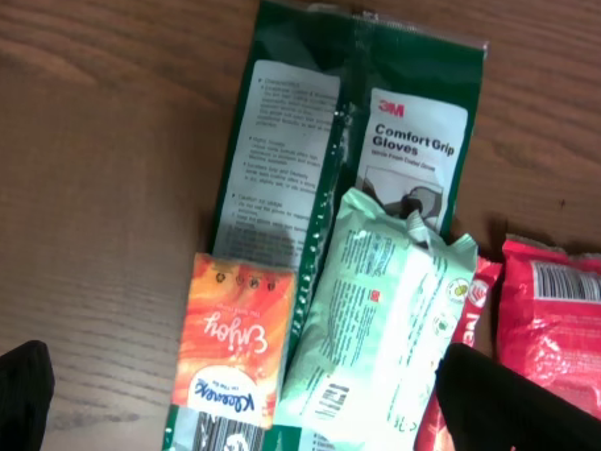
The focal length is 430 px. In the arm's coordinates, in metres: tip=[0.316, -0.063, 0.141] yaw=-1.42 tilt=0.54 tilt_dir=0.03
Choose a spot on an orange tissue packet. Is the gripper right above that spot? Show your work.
Orange tissue packet: at (231, 361)
Where the gripper would land: (223, 304)
Offset right in the picture ≈ 0.004 m
Offset up in the picture ≈ -0.026 m
Picture right, in the arm's axes = (cos(yaw), sin(yaw)) = (cos(-1.42), sin(-1.42)) = (0.150, -0.989)
Picture up, in the arm's axes = (-sin(yaw), cos(yaw)) = (0.989, 0.150)
Move = offset right × picture right + offset up × picture up = 0.004 × (0.150, -0.989) + (-0.026) × (0.989, 0.150) = (-0.025, -0.008) m
New position = tip + move = (0.316, -0.063) + (-0.025, -0.008) = (0.291, -0.071) m
Distance to move = √((-0.025)² + (-0.008)²) = 0.026 m
Lined up (within 0.02 m)? 0.026 ≥ 0.02, so no
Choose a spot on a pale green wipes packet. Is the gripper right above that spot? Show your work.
Pale green wipes packet: at (394, 280)
Where the gripper would land: (223, 304)
Offset right in the picture ≈ 0.086 m
Offset up in the picture ≈ 0.011 m
Picture right, in the arm's axes = (cos(yaw), sin(yaw)) = (cos(-1.42), sin(-1.42)) = (0.150, -0.989)
Picture up, in the arm's axes = (-sin(yaw), cos(yaw)) = (0.989, 0.150)
Move = offset right × picture right + offset up × picture up = 0.086 × (0.150, -0.989) + 0.011 × (0.989, 0.150) = (0.024, -0.083) m
New position = tip + move = (0.316, -0.063) + (0.024, -0.083) = (0.340, -0.146) m
Distance to move = √(0.024² + (-0.083)²) = 0.086 m
Lined up (within 0.02 m)? 0.086 ≥ 0.02, so no
